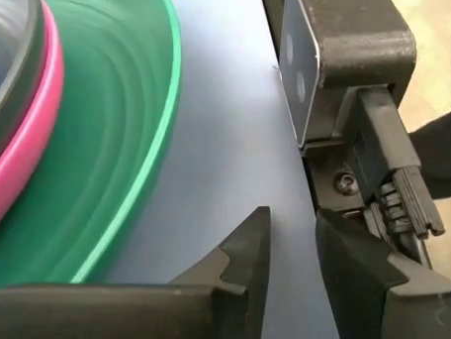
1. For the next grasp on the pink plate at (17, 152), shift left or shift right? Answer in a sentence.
With respect to the fingers, the pink plate at (17, 152) is located on the left.
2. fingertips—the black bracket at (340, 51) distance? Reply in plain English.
Straight-line range from the fingertips to the black bracket at (340, 51): 57 millimeters.
